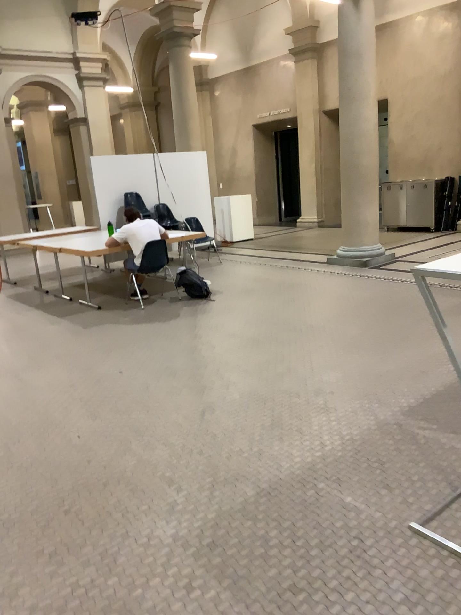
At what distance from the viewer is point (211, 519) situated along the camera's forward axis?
226 centimetres

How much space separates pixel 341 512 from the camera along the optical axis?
2.24 metres

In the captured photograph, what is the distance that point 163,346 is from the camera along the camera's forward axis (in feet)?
15.3

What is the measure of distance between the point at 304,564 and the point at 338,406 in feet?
4.55

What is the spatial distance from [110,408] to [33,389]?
82cm

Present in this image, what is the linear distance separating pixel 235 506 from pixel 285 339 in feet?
7.96

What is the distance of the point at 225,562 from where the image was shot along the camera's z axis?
2.01 m

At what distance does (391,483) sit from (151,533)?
1.13 metres

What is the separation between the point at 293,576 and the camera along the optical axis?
1.91m

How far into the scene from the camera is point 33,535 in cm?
224

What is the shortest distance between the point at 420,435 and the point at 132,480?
157 cm

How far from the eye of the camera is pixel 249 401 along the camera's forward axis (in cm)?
342

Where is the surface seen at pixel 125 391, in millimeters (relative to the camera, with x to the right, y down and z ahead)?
(-762, 662, 3719)

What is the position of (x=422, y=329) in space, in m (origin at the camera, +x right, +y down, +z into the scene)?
(1.74, 0.26, 4.60)

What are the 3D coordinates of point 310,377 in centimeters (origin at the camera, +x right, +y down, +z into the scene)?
(59, 56, 374)

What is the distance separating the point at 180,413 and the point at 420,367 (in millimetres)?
1780

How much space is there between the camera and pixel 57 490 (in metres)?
2.56

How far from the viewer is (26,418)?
3420 mm
